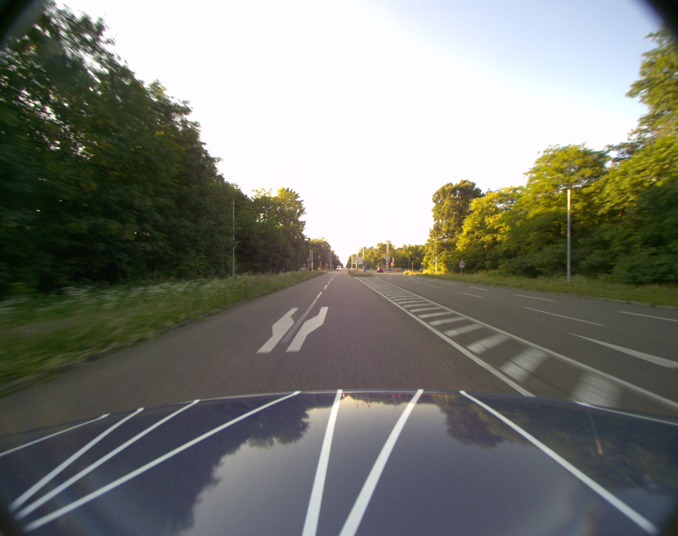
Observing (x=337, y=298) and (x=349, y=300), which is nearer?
(x=349, y=300)

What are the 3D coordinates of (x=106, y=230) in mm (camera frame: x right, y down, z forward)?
(-9433, -1619, 9614)

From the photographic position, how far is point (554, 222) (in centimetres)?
2436

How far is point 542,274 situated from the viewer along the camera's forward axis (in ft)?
89.9

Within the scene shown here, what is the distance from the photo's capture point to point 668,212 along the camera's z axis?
13.7m

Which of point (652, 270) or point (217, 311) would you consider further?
point (652, 270)

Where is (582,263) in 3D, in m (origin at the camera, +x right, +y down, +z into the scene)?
(20.78, -0.63, 20.46)

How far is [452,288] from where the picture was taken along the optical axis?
1884cm

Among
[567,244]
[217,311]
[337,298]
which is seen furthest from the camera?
[567,244]

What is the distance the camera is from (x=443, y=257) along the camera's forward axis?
51.3 meters

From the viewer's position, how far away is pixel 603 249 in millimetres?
20491

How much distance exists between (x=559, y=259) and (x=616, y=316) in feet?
57.8

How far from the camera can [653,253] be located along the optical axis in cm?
1901

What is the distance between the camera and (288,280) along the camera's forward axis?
22.6 m

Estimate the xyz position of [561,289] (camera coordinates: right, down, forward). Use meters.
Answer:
(15.09, 1.28, 16.20)

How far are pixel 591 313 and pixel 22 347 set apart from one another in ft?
52.5

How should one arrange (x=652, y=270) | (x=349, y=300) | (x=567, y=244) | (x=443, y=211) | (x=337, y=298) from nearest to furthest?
(x=349, y=300), (x=337, y=298), (x=652, y=270), (x=567, y=244), (x=443, y=211)

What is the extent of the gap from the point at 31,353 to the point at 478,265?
1880 inches

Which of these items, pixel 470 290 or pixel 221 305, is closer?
pixel 221 305

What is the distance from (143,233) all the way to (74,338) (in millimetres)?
12737

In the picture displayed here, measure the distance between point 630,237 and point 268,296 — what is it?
90.8 feet

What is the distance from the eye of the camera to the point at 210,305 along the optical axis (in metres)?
8.94

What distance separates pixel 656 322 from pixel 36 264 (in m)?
21.3
